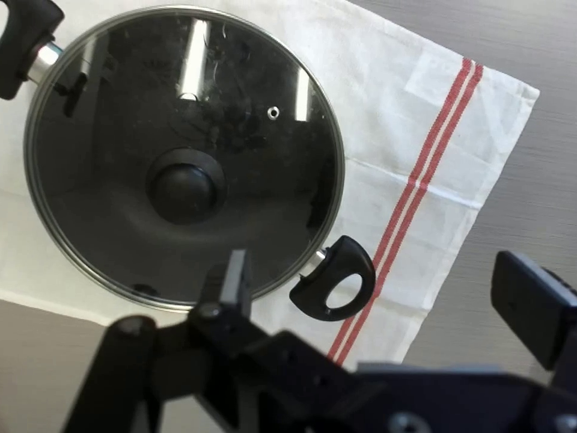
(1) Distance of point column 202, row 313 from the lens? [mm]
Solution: 113 mm
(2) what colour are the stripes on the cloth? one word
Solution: red
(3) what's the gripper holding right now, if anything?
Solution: it doesn't seem to be holding anything.
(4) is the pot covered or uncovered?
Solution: covered with a lid
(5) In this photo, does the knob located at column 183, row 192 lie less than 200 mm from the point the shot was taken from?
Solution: No
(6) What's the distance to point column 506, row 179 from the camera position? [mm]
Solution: 464 mm
